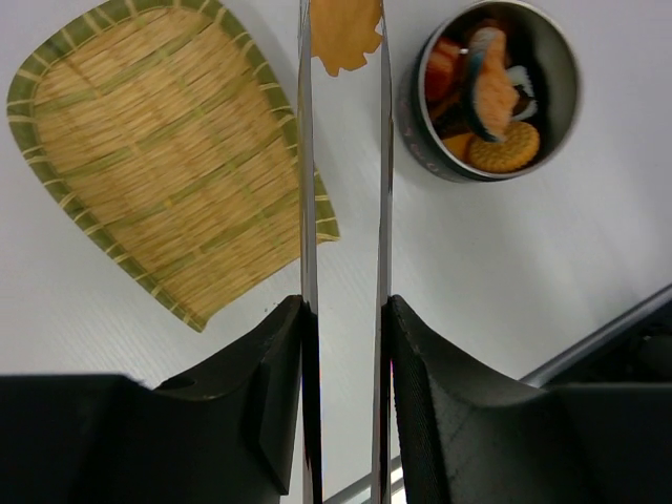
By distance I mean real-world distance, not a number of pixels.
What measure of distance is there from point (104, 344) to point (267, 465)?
0.28 metres

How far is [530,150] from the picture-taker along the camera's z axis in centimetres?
28.2

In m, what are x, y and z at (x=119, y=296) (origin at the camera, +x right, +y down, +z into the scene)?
(-0.170, 0.034, 0.312)

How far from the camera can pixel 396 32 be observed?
0.32 m

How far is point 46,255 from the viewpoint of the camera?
0.990 feet

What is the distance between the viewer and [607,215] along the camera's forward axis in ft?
1.20

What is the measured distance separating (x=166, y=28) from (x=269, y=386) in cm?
28.4

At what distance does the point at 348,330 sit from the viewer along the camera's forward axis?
341 mm

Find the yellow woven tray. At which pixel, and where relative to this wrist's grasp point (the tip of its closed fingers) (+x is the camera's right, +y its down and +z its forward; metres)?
(158, 137), offset (-0.135, -0.104, 0.149)

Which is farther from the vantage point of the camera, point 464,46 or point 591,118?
point 591,118

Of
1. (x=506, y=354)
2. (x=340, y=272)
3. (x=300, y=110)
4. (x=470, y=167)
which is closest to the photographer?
(x=470, y=167)

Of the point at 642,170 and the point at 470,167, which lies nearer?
the point at 470,167

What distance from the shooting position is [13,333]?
30.3cm

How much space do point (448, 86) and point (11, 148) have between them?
0.31m

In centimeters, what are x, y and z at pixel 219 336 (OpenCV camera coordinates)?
(-9.7, 6.7, 32.6)

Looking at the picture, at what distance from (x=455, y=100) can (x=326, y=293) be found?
0.572ft

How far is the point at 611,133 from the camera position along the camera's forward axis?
357mm

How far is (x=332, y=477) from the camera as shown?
0.35 m

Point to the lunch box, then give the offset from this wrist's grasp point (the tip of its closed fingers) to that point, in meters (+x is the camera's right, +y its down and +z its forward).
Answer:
[494,89], offset (0.101, -0.128, 0.122)
